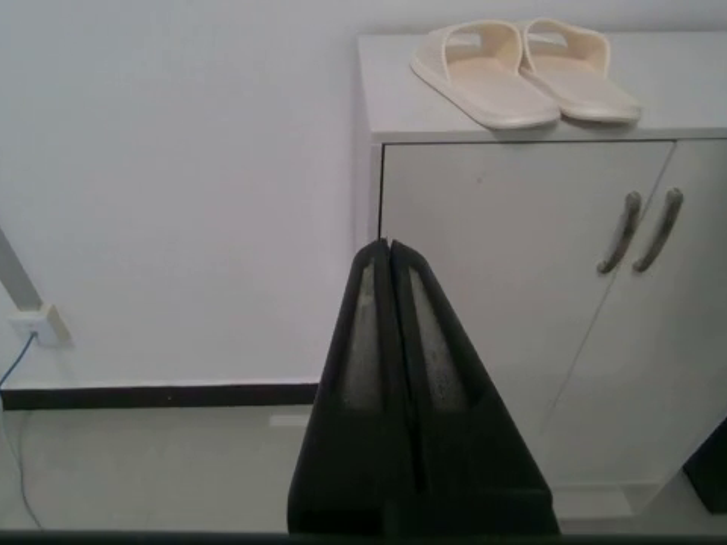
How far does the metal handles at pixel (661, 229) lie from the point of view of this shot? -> roughly 42.0 centimeters
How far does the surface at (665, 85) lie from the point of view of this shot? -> roughly 44.2 centimeters
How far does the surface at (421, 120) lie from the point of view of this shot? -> roughly 36.6 centimeters
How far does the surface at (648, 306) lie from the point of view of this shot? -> roughly 49.0 centimeters
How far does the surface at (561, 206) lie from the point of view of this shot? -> roughly 40.7 centimeters
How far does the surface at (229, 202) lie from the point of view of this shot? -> roughly 65.8 centimeters
